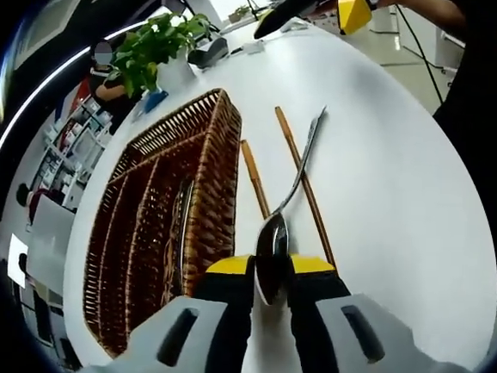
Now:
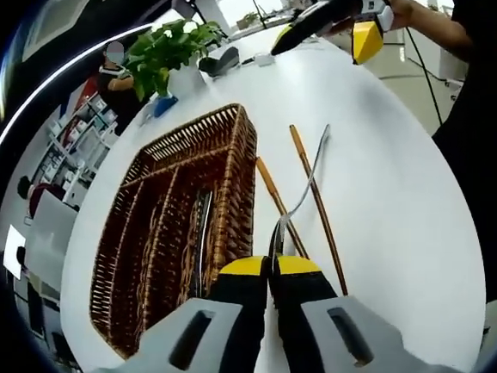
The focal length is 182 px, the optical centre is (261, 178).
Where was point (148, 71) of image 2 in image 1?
[136, 67]
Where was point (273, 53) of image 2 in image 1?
[257, 38]
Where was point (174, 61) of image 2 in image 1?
[162, 55]
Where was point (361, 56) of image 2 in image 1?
[348, 26]
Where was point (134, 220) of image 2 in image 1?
[119, 216]
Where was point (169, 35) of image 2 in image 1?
[157, 30]
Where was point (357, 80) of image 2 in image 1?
[348, 61]
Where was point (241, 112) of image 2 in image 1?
[222, 96]
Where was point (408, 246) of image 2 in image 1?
[412, 237]
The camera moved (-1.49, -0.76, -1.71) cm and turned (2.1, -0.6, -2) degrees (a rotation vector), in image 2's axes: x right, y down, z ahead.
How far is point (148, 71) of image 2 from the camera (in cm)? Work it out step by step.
Same point in image 1: (136, 67)
Lens distortion: too large to triangulate
Depth: about 41.9 cm
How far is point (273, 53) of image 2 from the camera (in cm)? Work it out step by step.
Same point in image 1: (257, 38)
Lens distortion: too large to triangulate
Depth: about 20.7 cm
